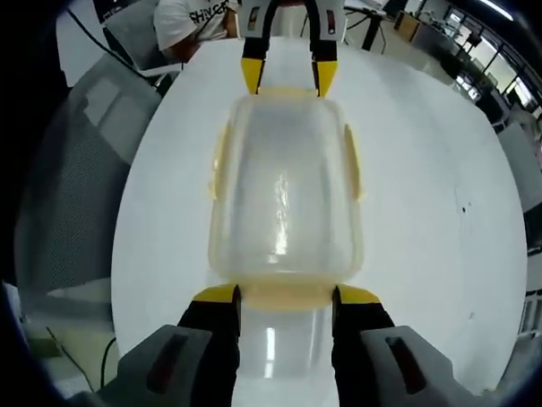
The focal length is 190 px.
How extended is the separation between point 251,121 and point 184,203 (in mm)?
135

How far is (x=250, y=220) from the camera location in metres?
0.189

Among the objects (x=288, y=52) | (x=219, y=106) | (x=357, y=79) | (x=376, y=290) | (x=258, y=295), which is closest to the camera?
(x=258, y=295)

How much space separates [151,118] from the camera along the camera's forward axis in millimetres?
282

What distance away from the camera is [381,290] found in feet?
0.607

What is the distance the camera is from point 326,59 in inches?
5.36

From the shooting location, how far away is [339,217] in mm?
191

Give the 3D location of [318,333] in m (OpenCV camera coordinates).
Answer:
(0.051, 0.146, 0.173)

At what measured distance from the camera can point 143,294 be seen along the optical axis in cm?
18.7

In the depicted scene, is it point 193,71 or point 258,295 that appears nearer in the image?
point 258,295

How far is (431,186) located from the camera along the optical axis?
0.229 meters

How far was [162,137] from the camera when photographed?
263 millimetres

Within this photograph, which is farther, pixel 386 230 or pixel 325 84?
pixel 386 230

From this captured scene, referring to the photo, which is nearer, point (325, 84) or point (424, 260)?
point (325, 84)

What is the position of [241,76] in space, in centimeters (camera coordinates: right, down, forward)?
(-6.1, -24.7, 30.9)

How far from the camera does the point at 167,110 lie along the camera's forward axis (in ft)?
0.936

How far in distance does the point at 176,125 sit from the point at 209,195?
151mm

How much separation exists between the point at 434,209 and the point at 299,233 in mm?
231

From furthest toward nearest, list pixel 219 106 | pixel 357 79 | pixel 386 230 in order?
1. pixel 357 79
2. pixel 219 106
3. pixel 386 230

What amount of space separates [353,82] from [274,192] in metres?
0.310

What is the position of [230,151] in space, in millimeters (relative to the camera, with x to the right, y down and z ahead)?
(-48, -61, 217)

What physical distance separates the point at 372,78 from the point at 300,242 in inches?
15.93

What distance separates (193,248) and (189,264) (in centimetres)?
1.9
